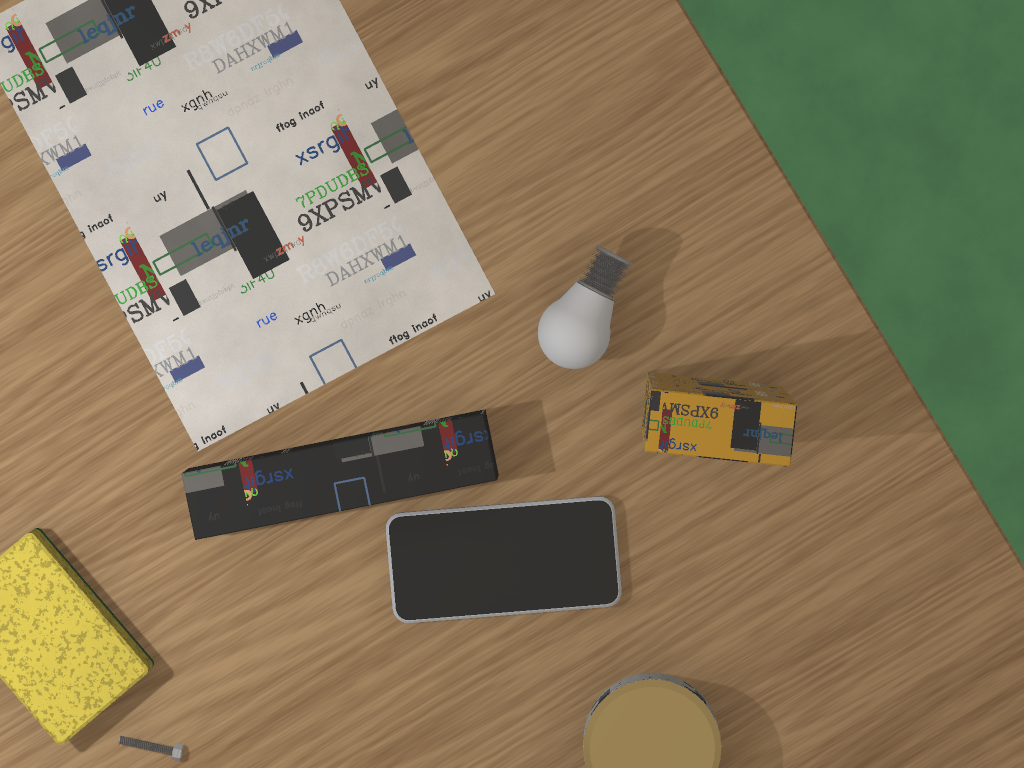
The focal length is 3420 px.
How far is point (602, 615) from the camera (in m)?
2.132
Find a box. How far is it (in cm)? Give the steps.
Position in the image: (718, 419)
Endpoints: (643, 411), (794, 427)
Size in the image = sqrt((794 - 643)^2 + (427 - 411)^2) = 152 px
Actual size: about 8.7 cm
Distance from the camera = focal length * actual size / size in the image = 3420 * 8.7 / 152 = 195.7 cm
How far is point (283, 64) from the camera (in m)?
2.115
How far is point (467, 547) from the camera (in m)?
2.123
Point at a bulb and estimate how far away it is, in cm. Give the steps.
Position in the image: (583, 315)
Endpoints: (558, 364), (613, 253)
Size in the image = sqrt((613 - 558)^2 + (364 - 253)^2) = 124 px
Actual size: about 7.6 cm
Distance from the camera = focal length * actual size / size in the image = 3420 * 7.6 / 124 = 209.6 cm
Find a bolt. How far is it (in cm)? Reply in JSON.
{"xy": [154, 747], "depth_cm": 213.7}
